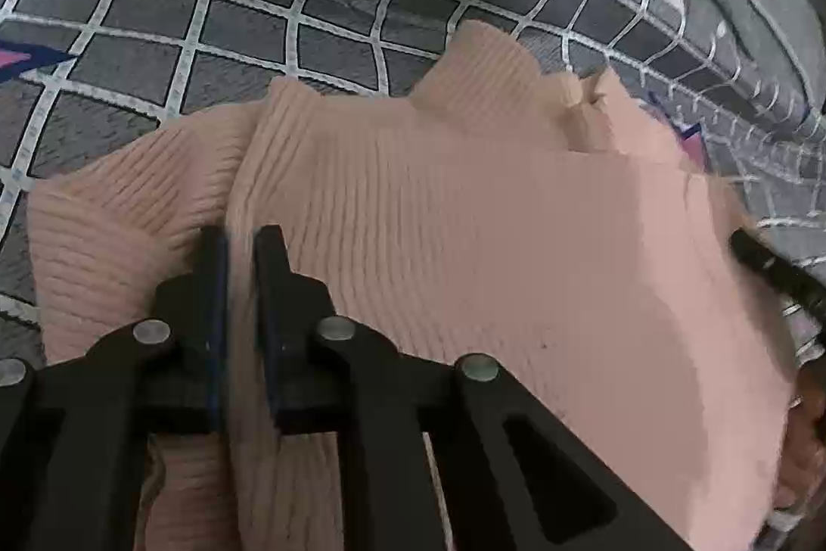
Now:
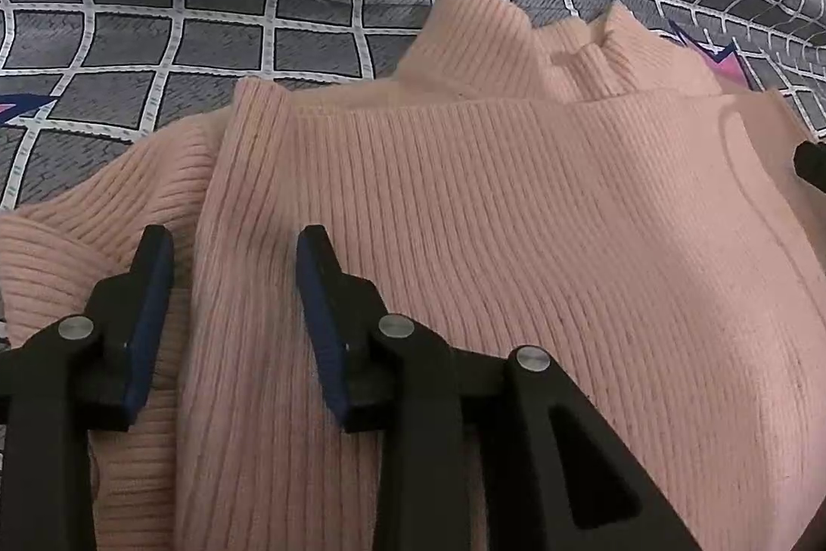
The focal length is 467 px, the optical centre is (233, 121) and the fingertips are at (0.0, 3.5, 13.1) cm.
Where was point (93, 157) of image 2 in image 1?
[117, 128]
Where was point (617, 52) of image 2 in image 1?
[604, 114]
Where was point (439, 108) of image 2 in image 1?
[450, 138]
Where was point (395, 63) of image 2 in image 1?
[411, 84]
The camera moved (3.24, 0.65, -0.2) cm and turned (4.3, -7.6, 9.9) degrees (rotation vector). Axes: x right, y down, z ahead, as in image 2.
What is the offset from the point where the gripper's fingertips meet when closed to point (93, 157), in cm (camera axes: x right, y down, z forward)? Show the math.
Match in image 1: (117, 128)
Lens distortion: small
Corrected for the turn = (117, 128) rotated by (-4.3, 7.6, -9.9) degrees = (186, 177)
Shift in x = 186 - 93 = 93 px
Pixels from centre = 186 - 233 = -47 px
Depth = (focal length · move right - pixels from centre · move ahead) / shift = (467 · 3.24 - (-47) · (-0.2)) / 93 = (1513.08 - 9.4) / 93 = 1503.68 / 93 = 16.2 cm
Right of the camera ≈ -5.0 cm
Down from the camera ≈ 1.3 cm
Offset = (right, down, depth) - fingertips = (-5.0, 1.3, 16.2) - (0.0, 3.5, 13.1) = (-5.0, -2.2, 3.1) cm
If I closed now, would that point be between the fingertips? no
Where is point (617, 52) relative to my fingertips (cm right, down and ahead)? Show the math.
Match in image 1: (604, 114)
Lens distortion: too large to triangulate
Estimated depth ≈ 15.8 cm
Right of the camera ≈ 17.6 cm
Down from the camera ≈ -3.2 cm
Offset = (right, down, depth) - fingertips = (17.6, -3.2, 15.8) - (0.0, 3.5, 13.1) = (17.6, -6.7, 2.7) cm
If I closed now, would that point be between the fingertips? no
